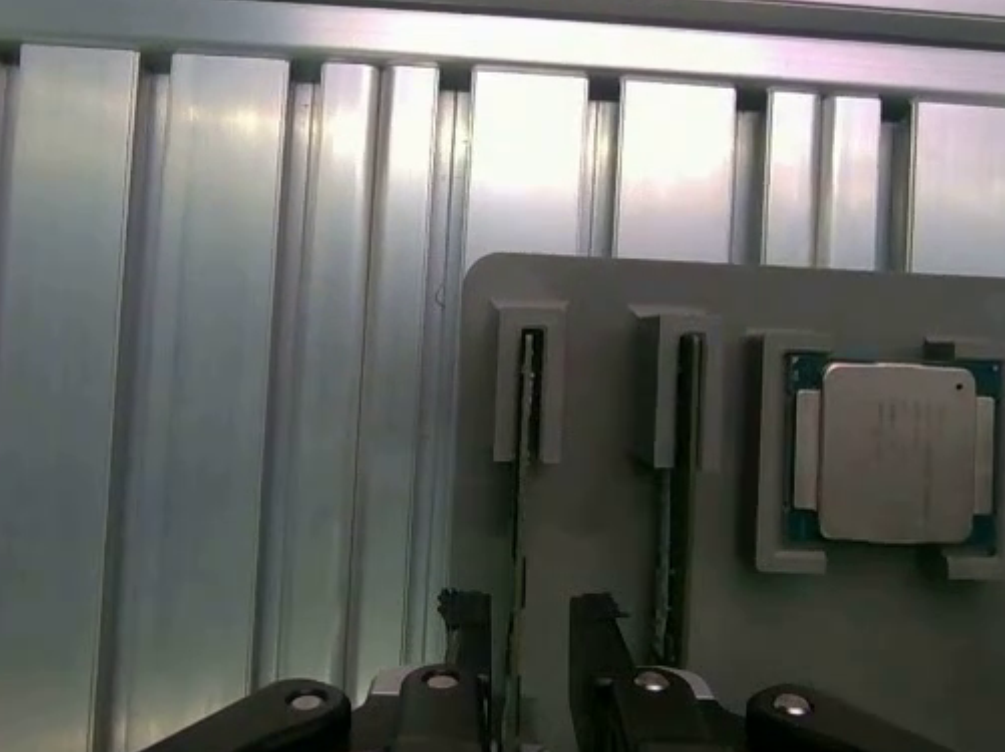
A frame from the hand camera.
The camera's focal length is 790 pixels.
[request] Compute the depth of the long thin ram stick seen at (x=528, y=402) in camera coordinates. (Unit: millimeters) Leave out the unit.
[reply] 177
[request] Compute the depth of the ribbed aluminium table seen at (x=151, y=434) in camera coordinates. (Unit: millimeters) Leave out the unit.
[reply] 204
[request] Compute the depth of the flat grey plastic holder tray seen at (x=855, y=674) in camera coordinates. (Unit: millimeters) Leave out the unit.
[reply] 199
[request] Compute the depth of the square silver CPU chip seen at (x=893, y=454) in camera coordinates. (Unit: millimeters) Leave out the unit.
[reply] 188
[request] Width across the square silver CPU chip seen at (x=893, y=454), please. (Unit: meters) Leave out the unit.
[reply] 0.037
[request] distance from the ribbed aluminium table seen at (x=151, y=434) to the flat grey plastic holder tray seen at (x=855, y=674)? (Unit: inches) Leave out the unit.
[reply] 7.5
